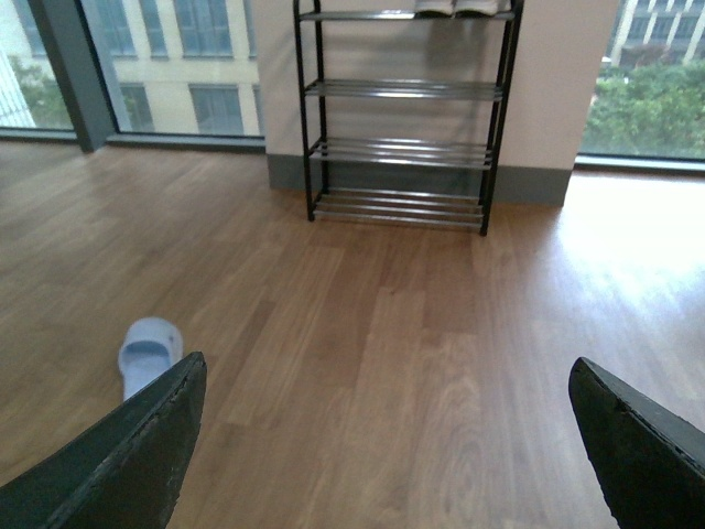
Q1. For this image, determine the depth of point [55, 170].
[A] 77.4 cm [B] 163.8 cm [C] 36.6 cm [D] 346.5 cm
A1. [B]

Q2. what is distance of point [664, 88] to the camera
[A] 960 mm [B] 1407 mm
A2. [B]

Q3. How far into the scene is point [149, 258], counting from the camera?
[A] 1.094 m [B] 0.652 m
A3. [A]

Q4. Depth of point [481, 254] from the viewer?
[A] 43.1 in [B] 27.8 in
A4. [A]

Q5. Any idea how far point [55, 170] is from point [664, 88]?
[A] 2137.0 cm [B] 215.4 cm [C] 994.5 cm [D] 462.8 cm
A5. [B]

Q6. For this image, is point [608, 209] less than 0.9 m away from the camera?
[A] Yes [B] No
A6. [B]

